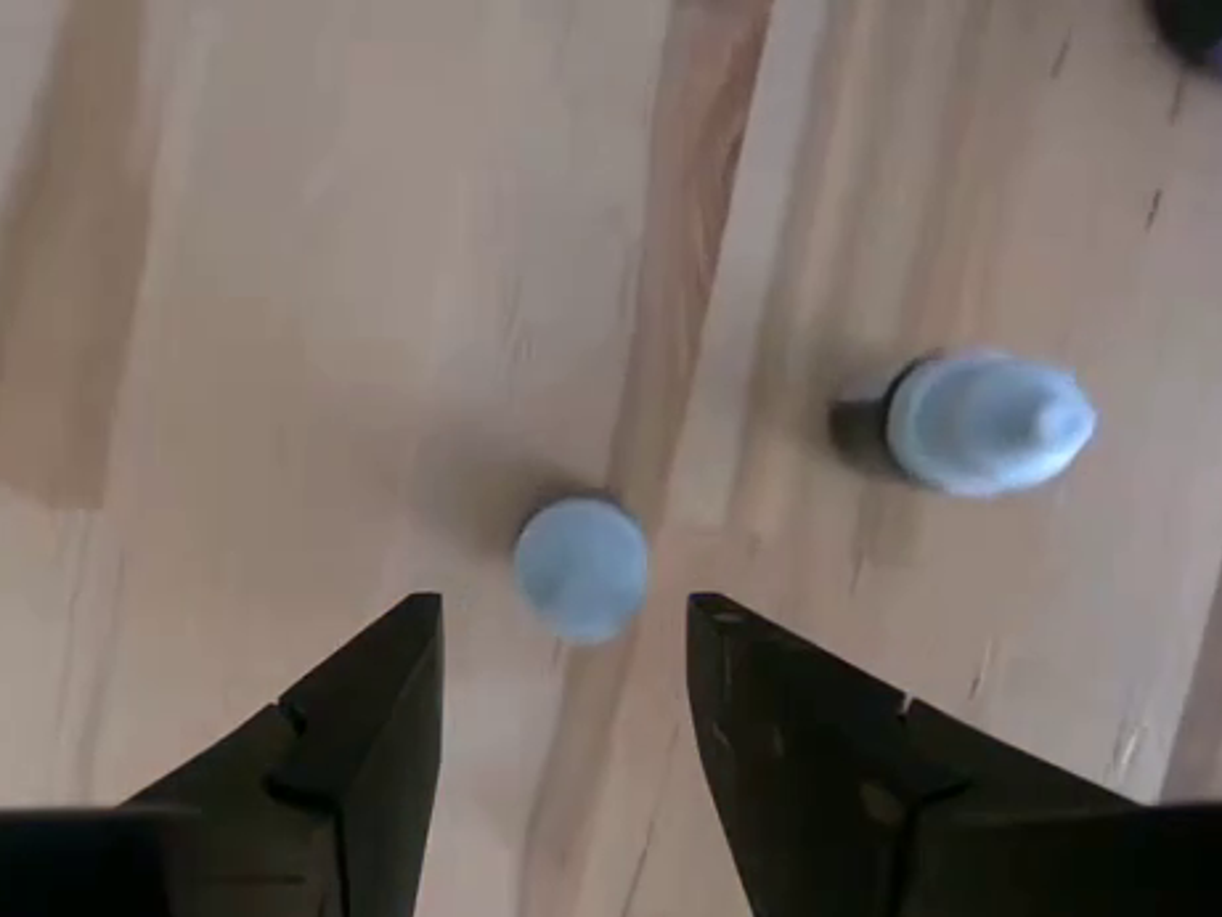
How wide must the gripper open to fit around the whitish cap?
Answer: 0.6 inches
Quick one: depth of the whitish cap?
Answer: 4.0 inches
